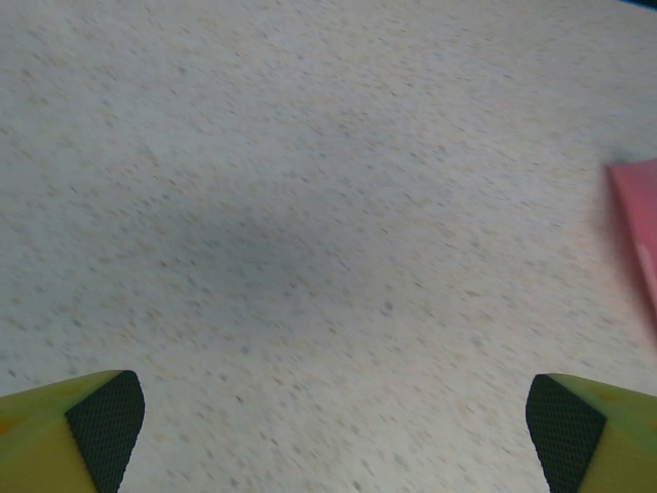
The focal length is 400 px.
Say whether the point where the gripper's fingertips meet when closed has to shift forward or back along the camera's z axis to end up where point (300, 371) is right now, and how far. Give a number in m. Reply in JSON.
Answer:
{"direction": "forward", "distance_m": 0.144}

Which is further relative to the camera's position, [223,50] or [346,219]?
[223,50]

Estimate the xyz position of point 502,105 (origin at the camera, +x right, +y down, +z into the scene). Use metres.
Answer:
(0.156, -0.126, 0.356)

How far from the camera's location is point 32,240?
0.24m

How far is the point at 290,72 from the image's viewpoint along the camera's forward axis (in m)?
0.32

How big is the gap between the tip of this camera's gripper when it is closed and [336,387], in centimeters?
15.2

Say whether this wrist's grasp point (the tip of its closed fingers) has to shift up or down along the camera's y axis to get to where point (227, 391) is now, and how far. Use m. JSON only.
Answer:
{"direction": "down", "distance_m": 0.048}

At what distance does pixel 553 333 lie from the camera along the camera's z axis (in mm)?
278

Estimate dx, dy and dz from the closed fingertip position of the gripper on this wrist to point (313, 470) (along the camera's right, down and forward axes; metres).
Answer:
(-0.009, 0.089, 0.124)

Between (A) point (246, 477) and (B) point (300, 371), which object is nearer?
(A) point (246, 477)

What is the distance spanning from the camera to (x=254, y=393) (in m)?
0.23

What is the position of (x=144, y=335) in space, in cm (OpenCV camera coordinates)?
(-10.6, 5.1, 22.8)

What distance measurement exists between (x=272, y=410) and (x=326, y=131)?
0.20 metres

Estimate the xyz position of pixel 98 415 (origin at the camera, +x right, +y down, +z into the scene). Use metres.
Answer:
(-0.045, 0.033, 0.077)

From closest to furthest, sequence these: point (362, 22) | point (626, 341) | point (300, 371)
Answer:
1. point (300, 371)
2. point (626, 341)
3. point (362, 22)

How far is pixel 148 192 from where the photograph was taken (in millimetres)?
262

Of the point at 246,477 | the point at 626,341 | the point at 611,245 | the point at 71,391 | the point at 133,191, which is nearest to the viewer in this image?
the point at 71,391

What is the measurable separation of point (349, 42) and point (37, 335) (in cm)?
31.9

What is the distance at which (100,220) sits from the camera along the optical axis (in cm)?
24.9

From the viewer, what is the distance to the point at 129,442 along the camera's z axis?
0.09 m

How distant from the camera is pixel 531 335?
0.899ft

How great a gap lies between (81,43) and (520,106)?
1.204 ft

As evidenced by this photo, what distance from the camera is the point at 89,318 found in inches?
8.89

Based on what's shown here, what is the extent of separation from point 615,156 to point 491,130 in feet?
0.40

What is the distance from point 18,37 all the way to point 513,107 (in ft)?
1.31

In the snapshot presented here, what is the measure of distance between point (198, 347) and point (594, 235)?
31.0 centimetres

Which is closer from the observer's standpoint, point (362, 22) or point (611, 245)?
point (611, 245)
